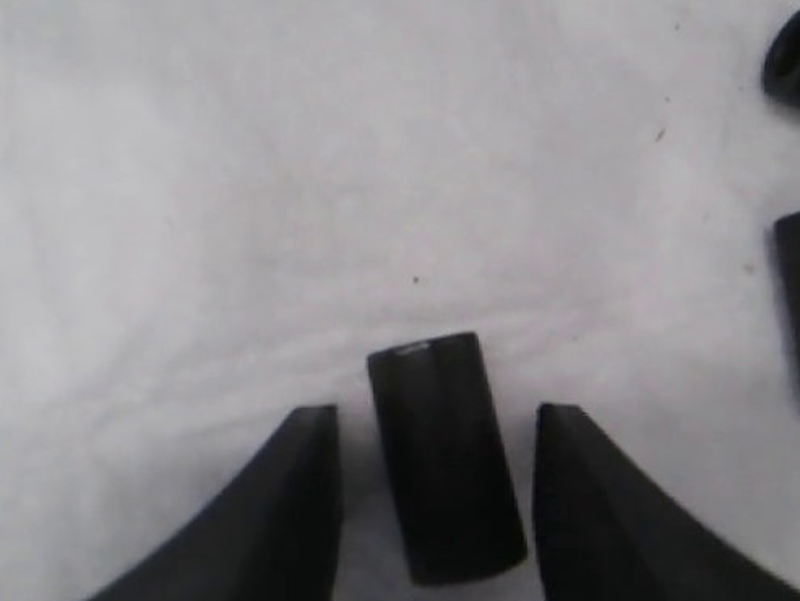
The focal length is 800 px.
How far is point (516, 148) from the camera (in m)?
0.130
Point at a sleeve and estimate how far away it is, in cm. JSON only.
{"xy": [447, 483], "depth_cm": 10.8}
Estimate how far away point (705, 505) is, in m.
0.126
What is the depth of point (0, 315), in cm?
11.0
